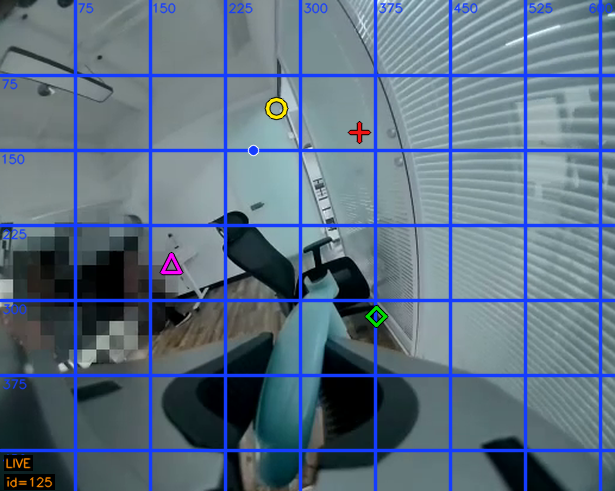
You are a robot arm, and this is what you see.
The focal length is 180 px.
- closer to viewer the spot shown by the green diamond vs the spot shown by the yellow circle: the spot shown by the green diamond
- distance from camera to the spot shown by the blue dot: 7 ft
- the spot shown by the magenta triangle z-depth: 6 ft
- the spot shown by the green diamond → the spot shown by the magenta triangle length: 8 ft
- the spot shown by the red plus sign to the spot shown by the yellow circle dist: 7 ft
